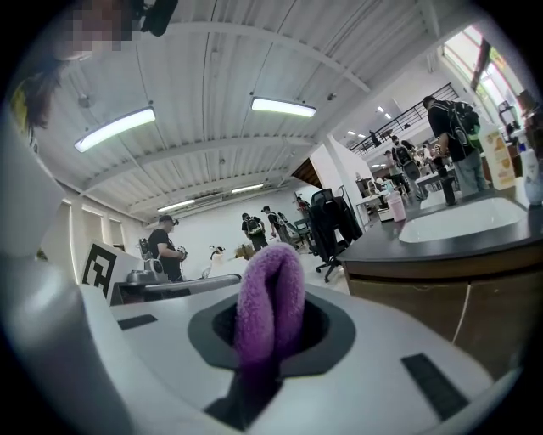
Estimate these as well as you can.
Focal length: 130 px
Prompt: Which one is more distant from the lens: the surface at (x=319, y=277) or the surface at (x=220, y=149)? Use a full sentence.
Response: Depth comparison of the surface at (x=319, y=277) and the surface at (x=220, y=149): the farther is the surface at (x=220, y=149).

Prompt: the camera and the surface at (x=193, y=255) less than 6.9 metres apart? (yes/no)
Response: Yes.

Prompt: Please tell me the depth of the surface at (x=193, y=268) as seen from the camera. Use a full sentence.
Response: The range from the camera to the surface at (x=193, y=268) is 3.65 metres.

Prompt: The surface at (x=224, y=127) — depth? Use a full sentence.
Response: Looking through the camera, the surface at (x=224, y=127) is about 1.90 metres away.

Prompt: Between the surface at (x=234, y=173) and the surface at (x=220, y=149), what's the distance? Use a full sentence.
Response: The Euclidean distance from the surface at (x=234, y=173) to the surface at (x=220, y=149) measures 1.46 metres.

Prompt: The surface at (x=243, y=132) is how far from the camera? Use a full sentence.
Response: Looking through the camera, the surface at (x=243, y=132) is about 2.23 metres away.

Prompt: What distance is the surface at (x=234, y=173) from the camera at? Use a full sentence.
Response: The surface at (x=234, y=173) appears at a camera distance of 3.67 metres.

